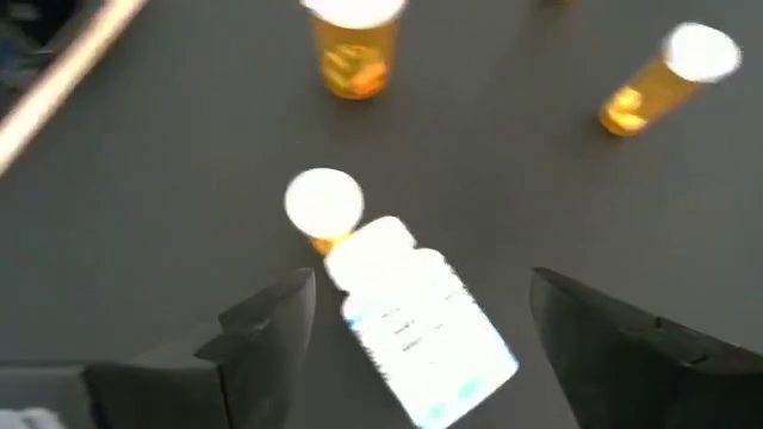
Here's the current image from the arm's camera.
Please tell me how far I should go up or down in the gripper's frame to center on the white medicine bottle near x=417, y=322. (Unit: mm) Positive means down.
36
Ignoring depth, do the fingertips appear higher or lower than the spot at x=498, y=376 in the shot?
Higher.
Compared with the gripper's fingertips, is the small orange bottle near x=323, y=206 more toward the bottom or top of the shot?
Top.
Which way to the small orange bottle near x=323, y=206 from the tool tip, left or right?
left
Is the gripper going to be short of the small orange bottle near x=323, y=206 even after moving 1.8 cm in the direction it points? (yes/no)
Yes.
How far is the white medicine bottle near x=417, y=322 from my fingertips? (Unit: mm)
47
